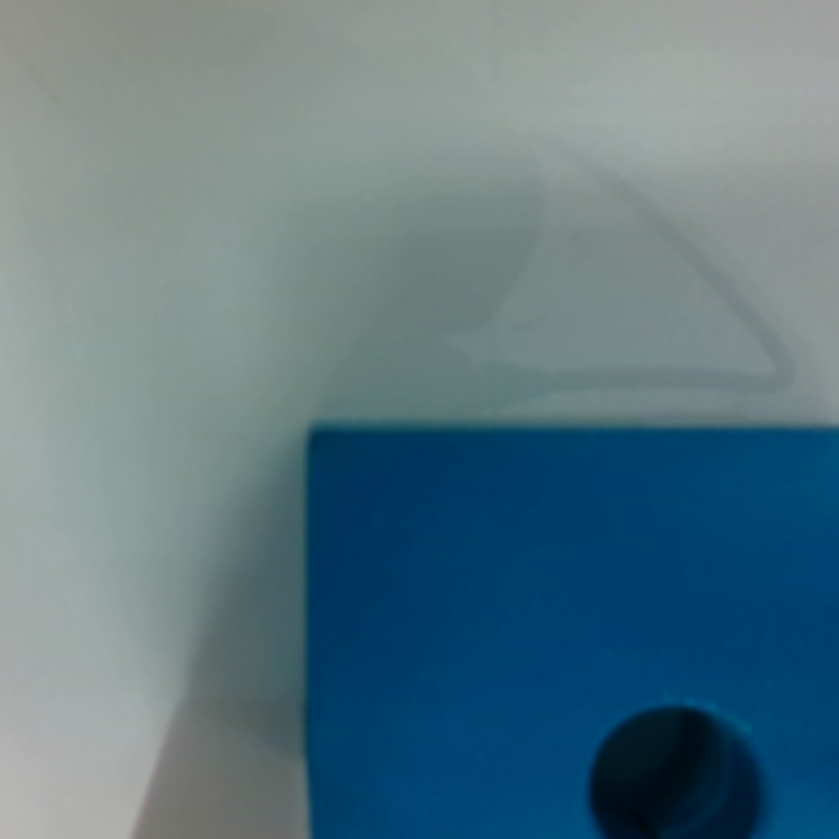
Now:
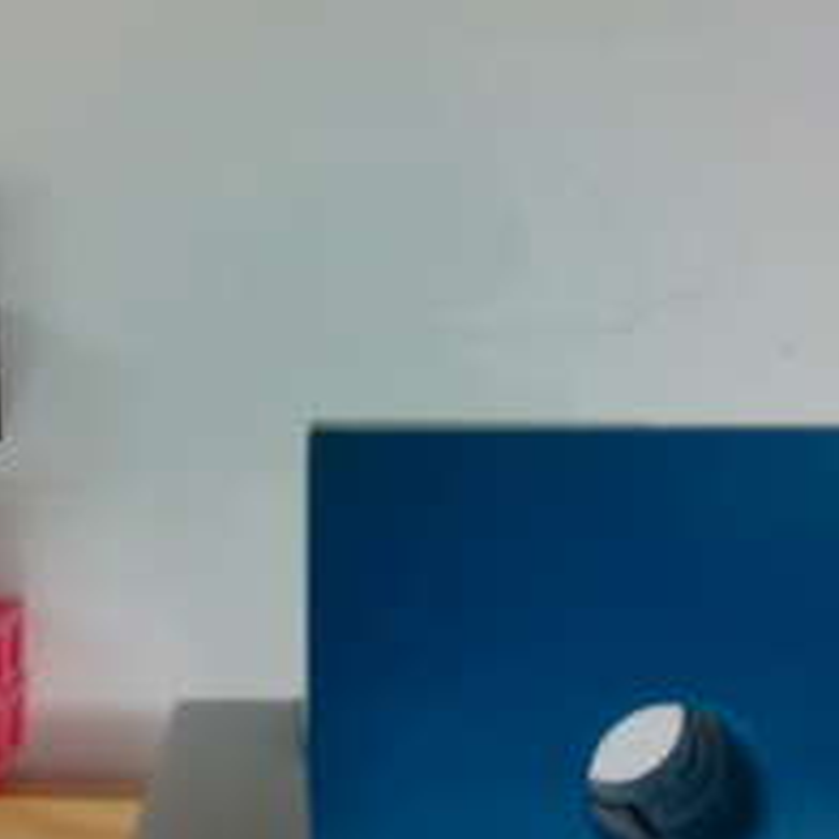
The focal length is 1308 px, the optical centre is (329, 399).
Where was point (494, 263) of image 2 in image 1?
[593, 71]
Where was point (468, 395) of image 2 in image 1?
[537, 378]
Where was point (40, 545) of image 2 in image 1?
out of view
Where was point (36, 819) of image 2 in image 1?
out of view
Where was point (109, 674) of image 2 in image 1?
out of view
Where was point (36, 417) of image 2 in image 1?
out of view
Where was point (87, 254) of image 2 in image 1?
out of view
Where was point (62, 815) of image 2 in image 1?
out of view
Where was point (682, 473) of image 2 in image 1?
on the gripper
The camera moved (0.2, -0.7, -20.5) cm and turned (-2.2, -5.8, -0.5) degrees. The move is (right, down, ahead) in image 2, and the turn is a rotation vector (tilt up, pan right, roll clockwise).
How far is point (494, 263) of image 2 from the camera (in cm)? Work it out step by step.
Same point in image 1: (593, 71)
Lens distortion: small
Corrected for the turn = (593, 71) rotated by (2.2, 5.8, 0.5) degrees = (741, 11)
Disparity in y = 11 - 263 = -252 px
Pixels from centre = 11 - 399 = -388 px
Depth = (focal length * move down - pixels from centre * move ahead) / disparity = (1308 * (-0.7) - (-388) * (-20.5)) / (-252) = (-915.6 - 7954) / (-252) = -8869.6 / (-252) = 35.2 cm
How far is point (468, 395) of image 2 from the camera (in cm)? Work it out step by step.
Same point in image 1: (537, 378)
Lens distortion: small
Corrected for the turn = (537, 378) rotated by (2.2, 5.8, 0.5) degrees = (676, 329)
Disparity in x = 676 - 468 = 208 px
Pixels from centre = 676 - 329 = 347 px
Depth = (focal length * move right - pixels from centre * move ahead) / disparity = (1308 * 0.2 - 347 * (-20.5)) / 208 = (261.6 - (-7113.5)) / 208 = 7375.1 / 208 = 35.5 cm
